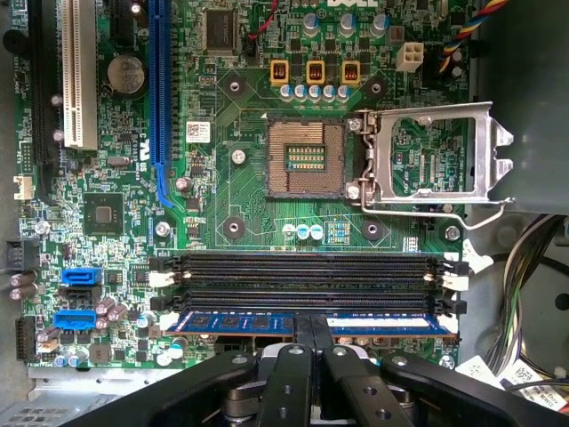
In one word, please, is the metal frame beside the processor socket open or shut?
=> Open
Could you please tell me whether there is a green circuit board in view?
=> Yes, a green circuit board fills much of the view.
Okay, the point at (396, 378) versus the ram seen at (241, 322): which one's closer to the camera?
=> the point at (396, 378)
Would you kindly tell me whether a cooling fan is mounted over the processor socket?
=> No, there isn't one.
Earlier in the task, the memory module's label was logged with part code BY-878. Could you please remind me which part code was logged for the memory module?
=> The part code logged for the memory module was BY-878.
